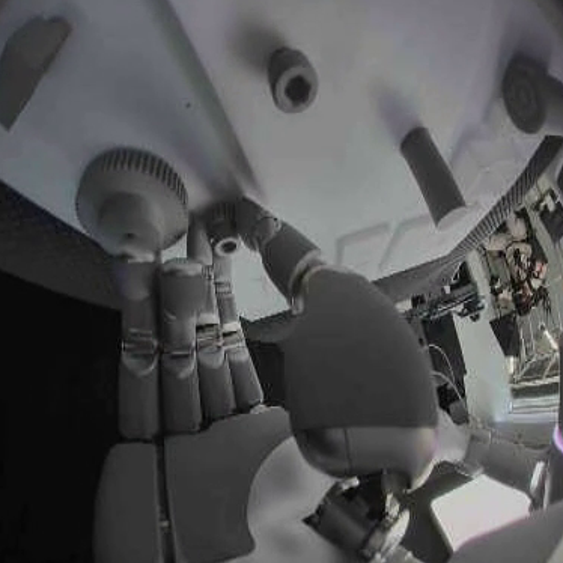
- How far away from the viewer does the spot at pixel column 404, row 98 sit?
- ~6.3 cm
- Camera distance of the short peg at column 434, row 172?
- ~6.9 cm
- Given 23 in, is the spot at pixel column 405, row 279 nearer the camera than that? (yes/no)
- yes
